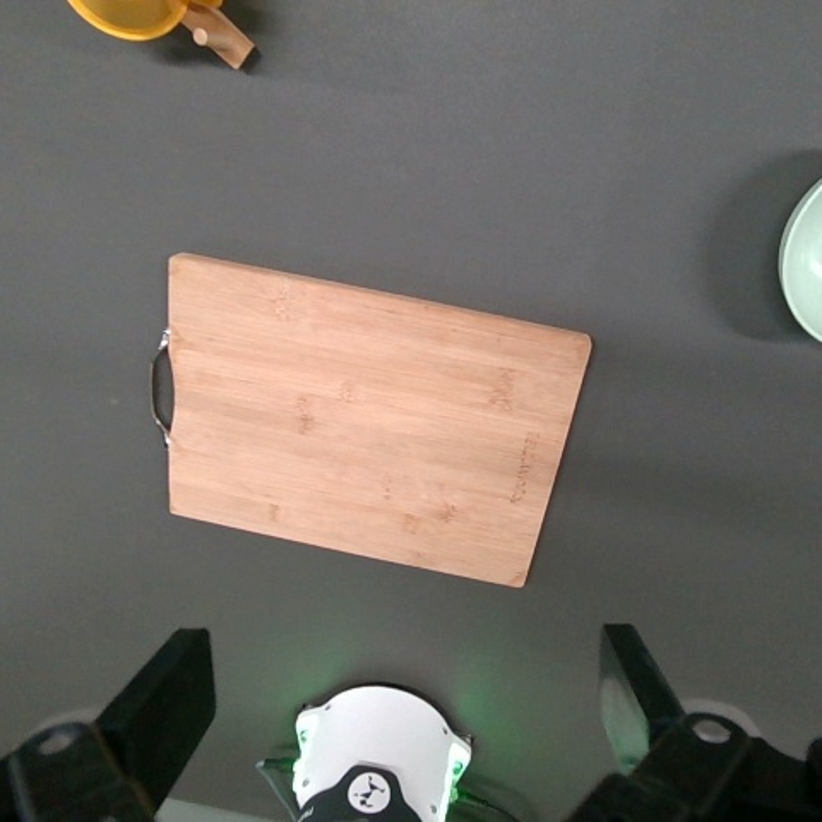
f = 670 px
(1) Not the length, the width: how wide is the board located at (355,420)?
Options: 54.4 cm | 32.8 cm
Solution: 32.8 cm
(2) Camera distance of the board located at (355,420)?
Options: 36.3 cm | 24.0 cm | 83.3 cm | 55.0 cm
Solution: 55.0 cm
